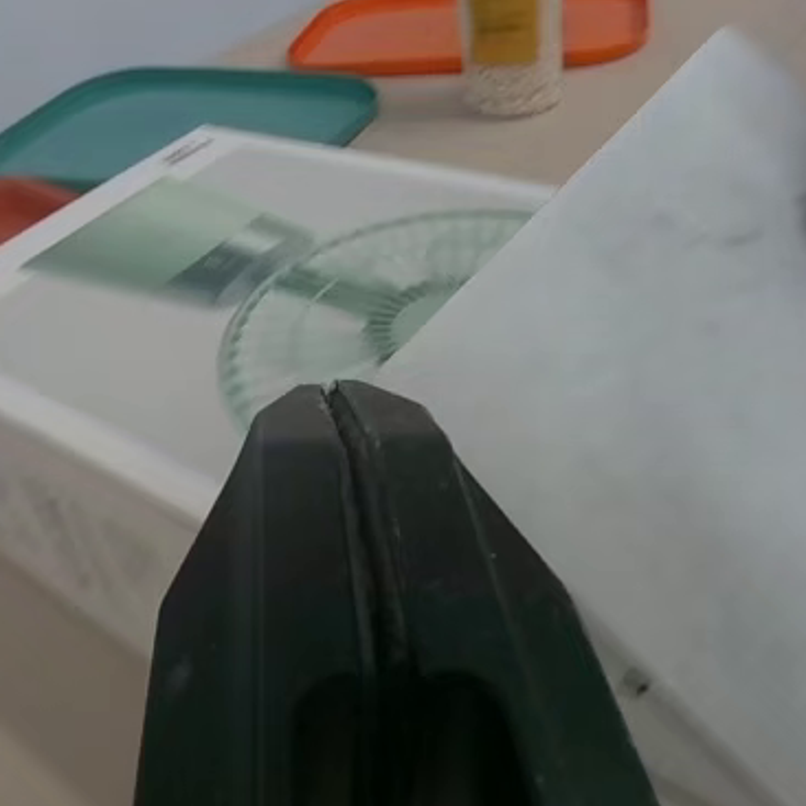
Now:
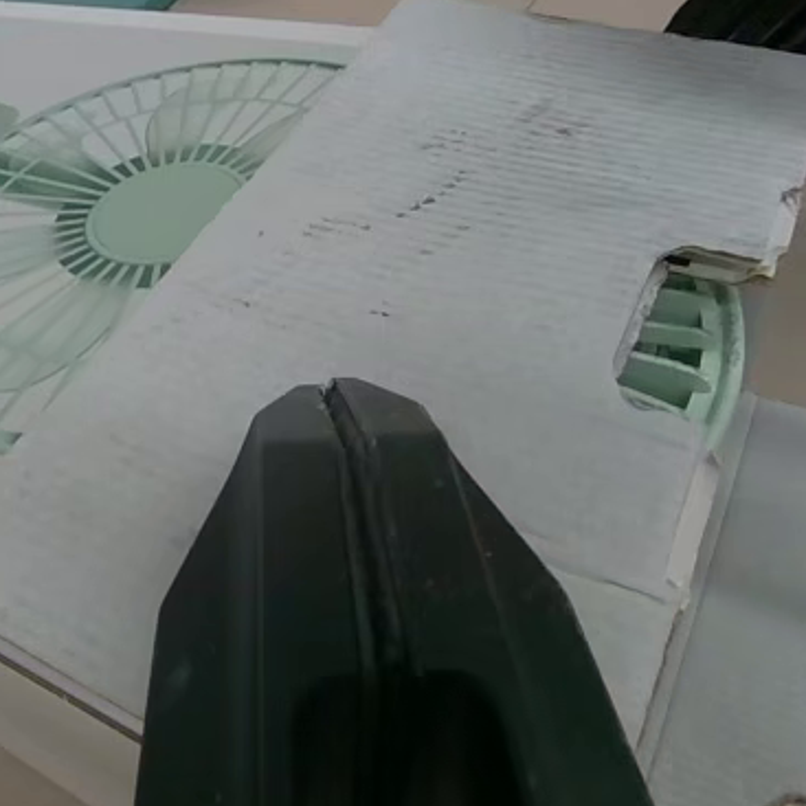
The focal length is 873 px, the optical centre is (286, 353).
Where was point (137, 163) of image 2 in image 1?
[425, 287]
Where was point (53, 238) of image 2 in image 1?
[367, 339]
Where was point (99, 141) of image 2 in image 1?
[389, 267]
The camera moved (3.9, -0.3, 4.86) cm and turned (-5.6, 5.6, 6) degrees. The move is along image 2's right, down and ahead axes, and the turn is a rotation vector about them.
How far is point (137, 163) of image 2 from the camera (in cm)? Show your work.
Same point in image 1: (425, 287)
Lens distortion: small
Corrected for the turn = (425, 287) rotated by (5.6, -5.6, -6) degrees = (328, 192)
Shift in x = 328 - 137 = 191 px
Pixels from centre = 328 - 286 = 42 px
Depth = (focal length · move right - pixels from centre · move ahead) / shift = (873 · 3.9 - 42 · 4.86) / 191 = (3404.7 - 204.12) / 191 = 3200.58 / 191 = 16.8 cm
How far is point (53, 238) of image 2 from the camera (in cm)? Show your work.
Same point in image 1: (367, 339)
Lens distortion: small
Corrected for the turn = (367, 339) rotated by (5.6, -5.6, -6) degrees = (275, 250)
Shift in x = 275 - 53 = 222 px
Pixels from centre = 275 - 286 = -11 px
Depth = (focal length · move right - pixels from centre · move ahead) / shift = (873 · 3.9 - (-11) · 4.86) / 222 = (3404.7 - (-53.46)) / 222 = 3458.16 / 222 = 15.6 cm
